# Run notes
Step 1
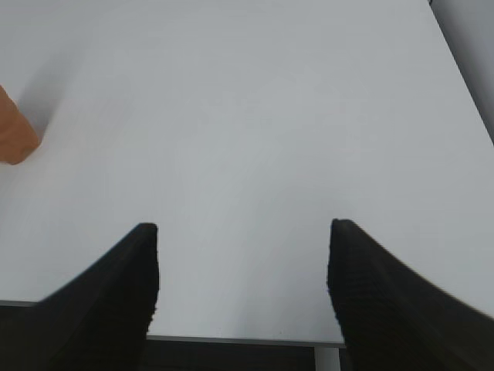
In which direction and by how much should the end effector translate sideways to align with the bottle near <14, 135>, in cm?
Left by 25.4 cm.
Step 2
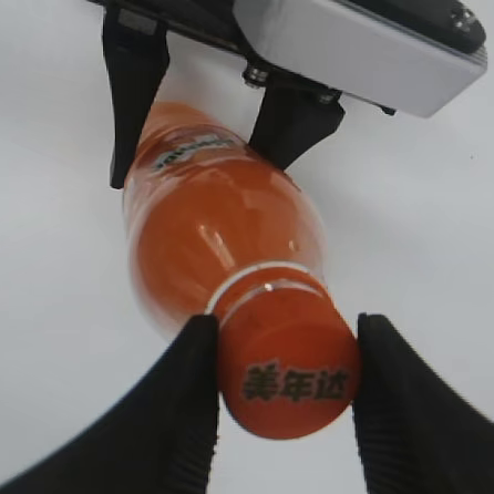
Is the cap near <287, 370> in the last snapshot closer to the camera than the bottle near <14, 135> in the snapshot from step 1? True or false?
True.
